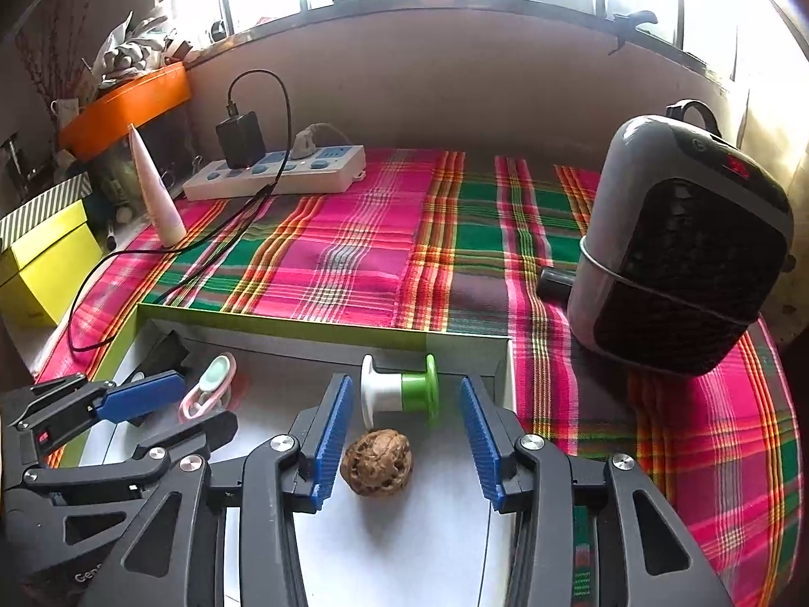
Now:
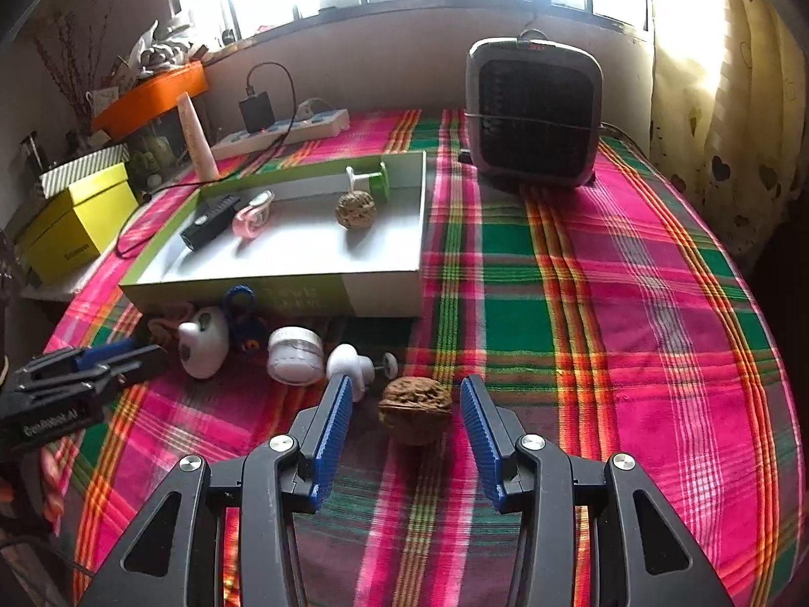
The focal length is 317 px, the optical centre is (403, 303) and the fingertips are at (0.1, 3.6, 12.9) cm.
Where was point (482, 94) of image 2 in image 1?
[634, 234]
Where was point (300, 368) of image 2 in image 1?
out of view
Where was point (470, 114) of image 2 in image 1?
[598, 265]
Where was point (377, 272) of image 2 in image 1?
out of view
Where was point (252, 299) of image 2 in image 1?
out of view
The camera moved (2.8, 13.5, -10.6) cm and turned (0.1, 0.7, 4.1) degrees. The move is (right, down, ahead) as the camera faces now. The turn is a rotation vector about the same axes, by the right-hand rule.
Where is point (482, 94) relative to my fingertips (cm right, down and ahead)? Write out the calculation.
Same point in image 1: (634, 234)
Lens distortion: too large to triangulate
Depth by eye ≈ 20.9 cm
Right of the camera ≈ 6.4 cm
Down from the camera ≈ -16.9 cm
From the fingertips = (right, down, depth) - fingertips = (6.4, -16.9, 20.9) - (0.1, 3.6, 12.9) = (6.3, -20.5, 8.0) cm
Between the fingers? no
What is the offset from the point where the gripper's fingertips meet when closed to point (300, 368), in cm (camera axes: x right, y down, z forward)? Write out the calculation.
Same point in image 1: out of view, so can't triangulate
Depth by eye ≈ 13.6 cm
Right of the camera ≈ -4.7 cm
Down from the camera ≈ 2.9 cm
From the fingertips = (right, down, depth) - fingertips = (-4.7, 2.9, 13.6) - (0.1, 3.6, 12.9) = (-4.8, -0.7, 0.7) cm
Between the fingers? maybe
